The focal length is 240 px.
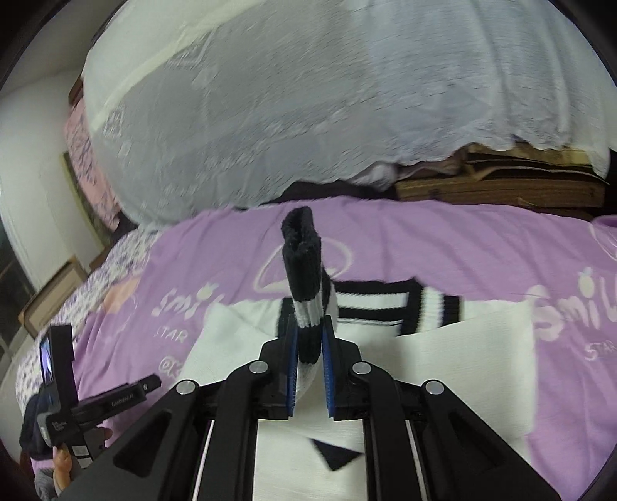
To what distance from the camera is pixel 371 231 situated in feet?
1.193

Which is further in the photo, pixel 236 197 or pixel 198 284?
pixel 236 197

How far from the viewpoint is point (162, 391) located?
8.99 inches

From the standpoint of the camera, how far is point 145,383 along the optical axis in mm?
193

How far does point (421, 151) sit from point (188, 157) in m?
0.653

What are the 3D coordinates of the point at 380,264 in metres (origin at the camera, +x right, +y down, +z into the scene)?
(0.096, 0.002, 0.320)

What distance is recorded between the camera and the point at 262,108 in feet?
1.639

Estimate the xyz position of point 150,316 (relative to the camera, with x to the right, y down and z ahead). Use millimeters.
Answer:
(-307, 103, 373)

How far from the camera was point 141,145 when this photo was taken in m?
0.599

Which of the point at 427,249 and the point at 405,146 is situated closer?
the point at 427,249

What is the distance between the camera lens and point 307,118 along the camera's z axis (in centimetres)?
49.3

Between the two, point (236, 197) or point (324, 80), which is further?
point (236, 197)

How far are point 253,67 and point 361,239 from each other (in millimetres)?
507

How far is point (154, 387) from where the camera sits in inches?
8.01

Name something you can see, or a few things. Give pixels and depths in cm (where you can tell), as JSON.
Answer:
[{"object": "small white knit sweater", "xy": [462, 366], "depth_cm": 17.2}, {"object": "pale lace cover", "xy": [308, 96]}]

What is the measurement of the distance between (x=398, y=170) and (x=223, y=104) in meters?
0.488

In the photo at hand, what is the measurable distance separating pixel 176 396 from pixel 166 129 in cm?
79.8

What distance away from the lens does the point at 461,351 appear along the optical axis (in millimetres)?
184
